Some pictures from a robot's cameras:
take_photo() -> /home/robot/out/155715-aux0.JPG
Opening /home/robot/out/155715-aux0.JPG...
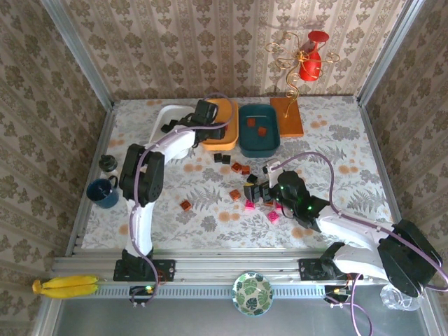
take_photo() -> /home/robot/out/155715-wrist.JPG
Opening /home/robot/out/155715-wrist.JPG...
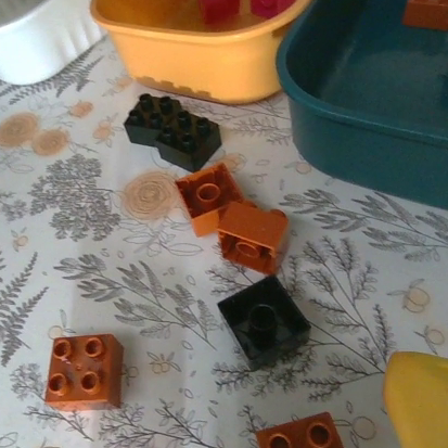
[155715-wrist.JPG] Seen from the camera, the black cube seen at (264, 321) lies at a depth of 19.5 cm.
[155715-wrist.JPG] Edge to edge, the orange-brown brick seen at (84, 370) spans 3.6 cm.
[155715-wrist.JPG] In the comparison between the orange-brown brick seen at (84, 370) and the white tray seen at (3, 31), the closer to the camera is the orange-brown brick.
